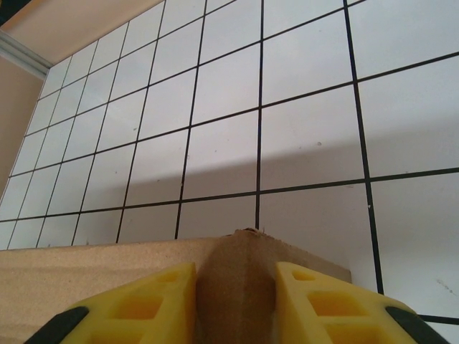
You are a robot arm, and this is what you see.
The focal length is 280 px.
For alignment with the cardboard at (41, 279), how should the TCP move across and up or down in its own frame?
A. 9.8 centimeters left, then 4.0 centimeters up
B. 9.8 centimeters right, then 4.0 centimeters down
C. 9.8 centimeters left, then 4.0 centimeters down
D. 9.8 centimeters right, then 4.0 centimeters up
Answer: C
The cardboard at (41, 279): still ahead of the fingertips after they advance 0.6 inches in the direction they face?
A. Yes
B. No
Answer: A
